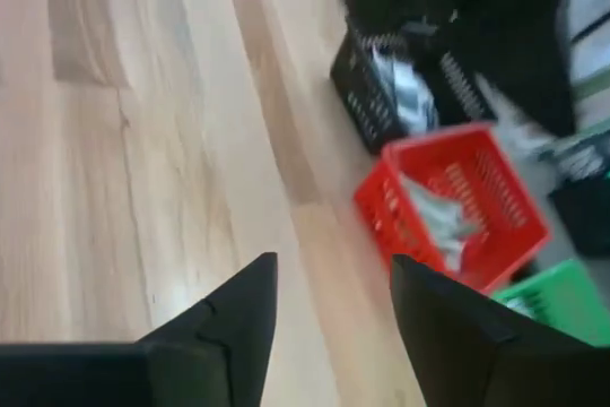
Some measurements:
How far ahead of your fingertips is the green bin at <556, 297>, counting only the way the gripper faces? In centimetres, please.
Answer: Roughly 17.2 cm
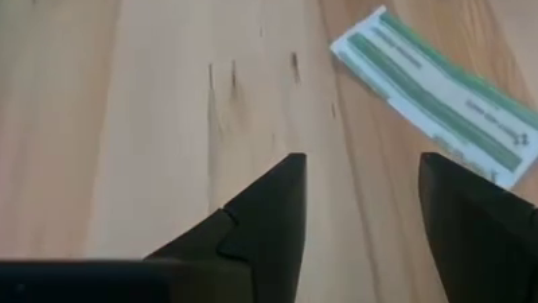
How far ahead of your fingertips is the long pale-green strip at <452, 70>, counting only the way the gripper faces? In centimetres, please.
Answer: Roughly 7.9 cm
